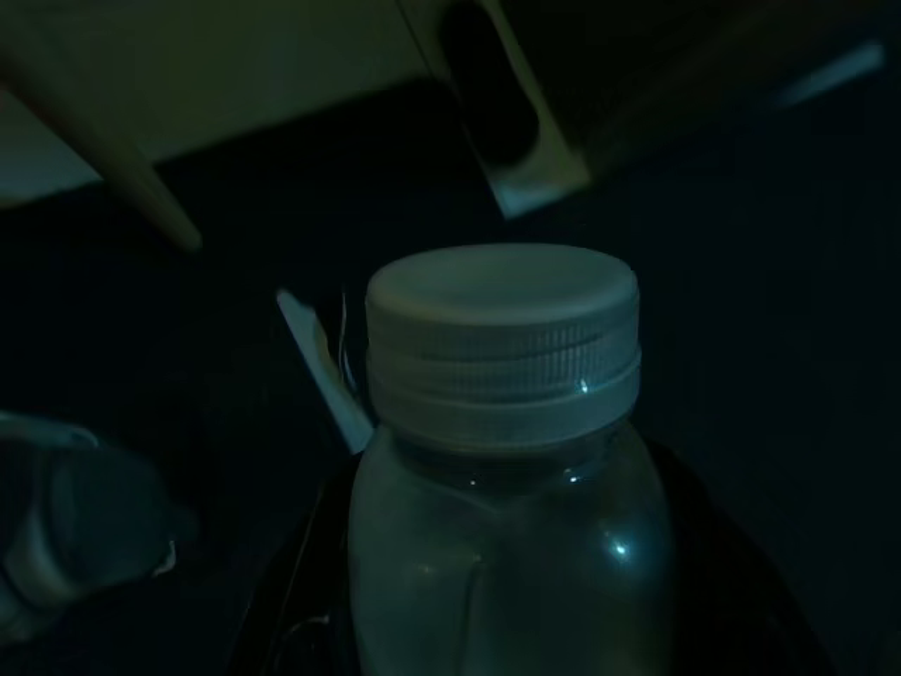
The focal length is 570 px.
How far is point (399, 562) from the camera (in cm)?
7.0
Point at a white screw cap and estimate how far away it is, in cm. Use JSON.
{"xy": [500, 347], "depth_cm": 6.2}
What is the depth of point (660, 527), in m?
0.072
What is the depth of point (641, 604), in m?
0.070
